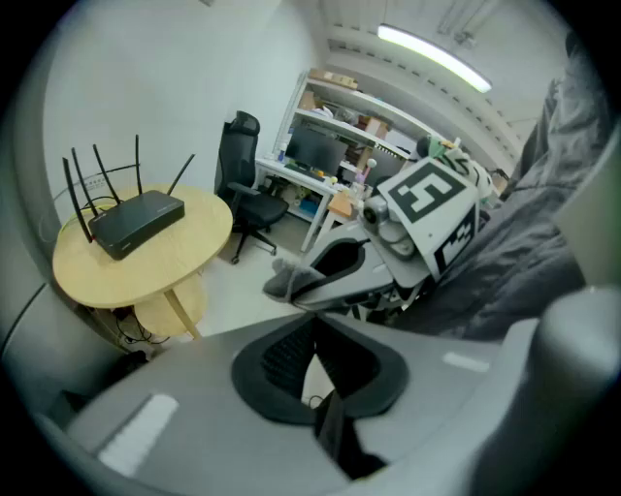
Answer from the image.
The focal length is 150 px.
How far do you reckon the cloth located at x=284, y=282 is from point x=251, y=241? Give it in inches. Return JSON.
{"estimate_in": 50.5}
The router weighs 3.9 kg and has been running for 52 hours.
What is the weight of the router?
The router weighs 3.9 kg.
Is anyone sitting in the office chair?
No, it's empty.
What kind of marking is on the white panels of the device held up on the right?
Black-and-white square marker patterns
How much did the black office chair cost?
I can't tell the chair's price from the photo.
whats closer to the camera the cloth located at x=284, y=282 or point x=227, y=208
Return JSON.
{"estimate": "cloth located at x=284, y=282"}
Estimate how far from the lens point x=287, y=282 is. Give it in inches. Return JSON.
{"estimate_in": 4.8}
